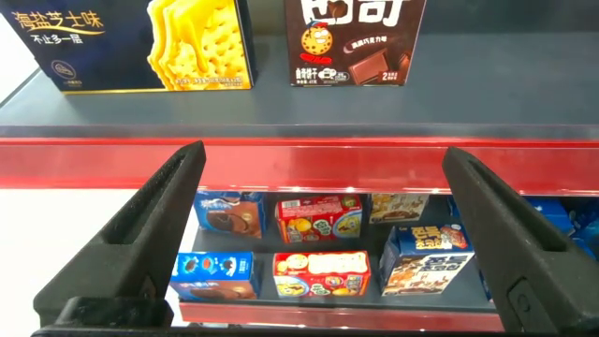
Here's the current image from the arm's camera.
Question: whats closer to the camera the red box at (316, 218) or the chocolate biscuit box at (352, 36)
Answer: chocolate biscuit box

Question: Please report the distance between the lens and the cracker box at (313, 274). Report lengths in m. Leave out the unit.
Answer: 0.437

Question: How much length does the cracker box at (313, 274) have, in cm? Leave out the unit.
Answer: 13.8

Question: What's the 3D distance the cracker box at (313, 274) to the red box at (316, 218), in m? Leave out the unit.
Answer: 0.096

